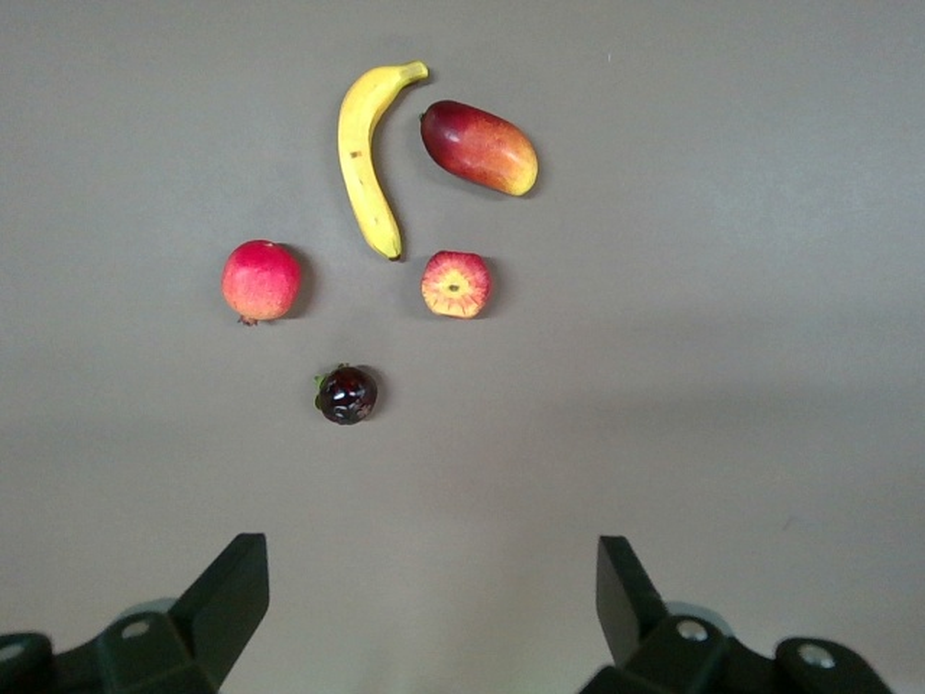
Q1. Distance, the banana located at x=377, y=87 to the small red apple located at x=457, y=281? Tell me briefly.
A1. 20 centimetres or so.

Q2. Any idea how wide the small red apple located at x=457, y=281 is? Tell me briefly.
A2. Maybe 6 centimetres.

Q3. What's the z-distance of the small red apple located at x=457, y=281 from the camera? Answer in a sentence.
A3. That's 53 centimetres.

